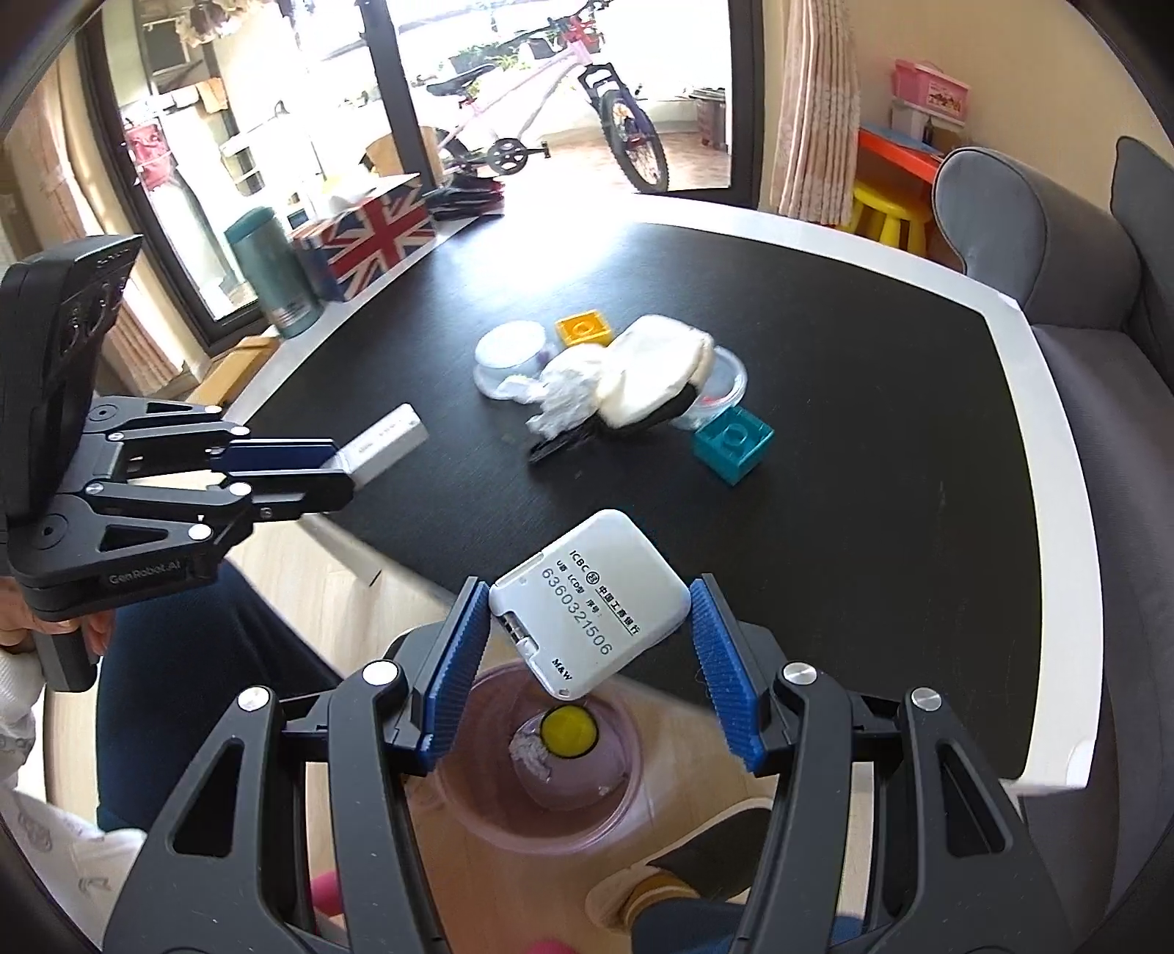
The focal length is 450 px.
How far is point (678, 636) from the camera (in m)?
0.197
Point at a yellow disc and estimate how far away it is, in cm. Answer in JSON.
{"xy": [566, 732], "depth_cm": 53.3}
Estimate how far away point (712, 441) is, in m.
0.245
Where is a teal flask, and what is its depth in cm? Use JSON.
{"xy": [274, 271], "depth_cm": 36.3}
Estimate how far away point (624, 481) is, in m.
0.252
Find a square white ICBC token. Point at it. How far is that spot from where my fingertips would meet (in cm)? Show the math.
Where the fingertips would meet: at (590, 601), depth ≈ 12.9 cm
Square white ICBC token: at (591, 601), depth ≈ 11.7 cm
Forward = object depth - fingertip depth = 11.7 - 12.9 = -1.2 cm
Right of the fingertips ≈ 0.0 cm
Down from the fingertips ≈ -0.4 cm
Distance = sqrt(forward^2 + right^2 + down^2) = sqrt((-1.2)^2 + 0.0^2 + (-0.4)^2) = 1.3 cm
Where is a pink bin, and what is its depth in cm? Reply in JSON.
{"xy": [507, 792], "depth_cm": 48.5}
